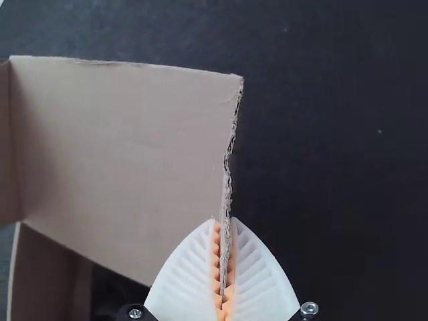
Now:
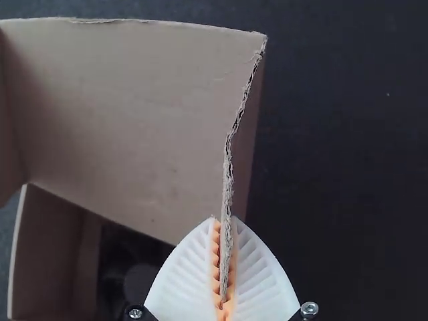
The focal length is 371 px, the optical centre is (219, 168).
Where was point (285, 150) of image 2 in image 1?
[269, 193]
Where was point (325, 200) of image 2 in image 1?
[308, 243]
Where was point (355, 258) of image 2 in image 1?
[339, 298]
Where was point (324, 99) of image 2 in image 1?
[308, 140]
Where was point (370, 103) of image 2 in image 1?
[355, 142]
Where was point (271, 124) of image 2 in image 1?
[255, 168]
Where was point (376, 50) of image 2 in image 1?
[362, 86]
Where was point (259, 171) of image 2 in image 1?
[243, 215]
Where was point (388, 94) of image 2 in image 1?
[374, 132]
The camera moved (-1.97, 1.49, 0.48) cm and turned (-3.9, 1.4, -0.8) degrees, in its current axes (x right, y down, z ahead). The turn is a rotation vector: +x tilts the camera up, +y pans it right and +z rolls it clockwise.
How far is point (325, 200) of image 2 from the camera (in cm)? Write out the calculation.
In image 1: (308, 243)
Lens distortion: too large to triangulate
Estimated depth ~ 27.3 cm
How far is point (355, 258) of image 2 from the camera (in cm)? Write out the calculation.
In image 1: (339, 298)
Lens distortion: too large to triangulate
Estimated depth ~ 26.0 cm
